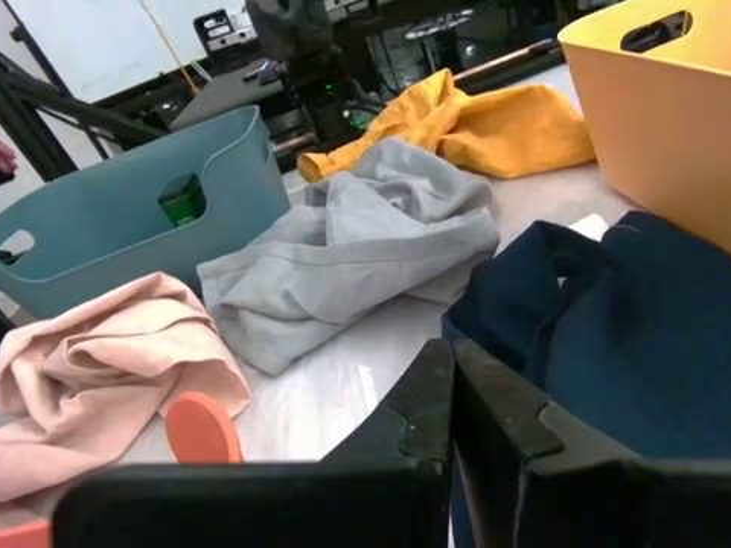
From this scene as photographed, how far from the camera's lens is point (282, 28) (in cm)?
46.5

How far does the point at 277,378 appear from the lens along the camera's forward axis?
34.0 centimetres

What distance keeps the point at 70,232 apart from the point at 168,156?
0.135m

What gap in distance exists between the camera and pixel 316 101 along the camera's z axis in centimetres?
68.6

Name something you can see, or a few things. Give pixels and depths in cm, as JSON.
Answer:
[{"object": "blue bin", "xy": [125, 213], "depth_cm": 59.1}, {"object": "navy cloth", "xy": [673, 350], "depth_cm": 22.1}]

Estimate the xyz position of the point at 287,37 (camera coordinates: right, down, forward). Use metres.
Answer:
(-0.073, -0.223, 0.472)

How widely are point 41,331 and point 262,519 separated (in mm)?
419

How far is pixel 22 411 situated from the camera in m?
0.369

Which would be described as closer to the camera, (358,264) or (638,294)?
(638,294)

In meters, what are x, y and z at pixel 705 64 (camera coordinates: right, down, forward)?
(0.266, -0.164, 0.363)

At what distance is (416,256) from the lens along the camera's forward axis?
0.304m

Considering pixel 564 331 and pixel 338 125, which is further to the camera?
pixel 338 125

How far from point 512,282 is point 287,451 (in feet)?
0.522

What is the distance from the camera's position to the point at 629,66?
0.264 meters

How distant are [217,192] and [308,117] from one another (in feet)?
1.091

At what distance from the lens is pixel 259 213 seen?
0.448 m

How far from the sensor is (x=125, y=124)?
0.686m

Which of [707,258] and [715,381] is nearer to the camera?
[715,381]
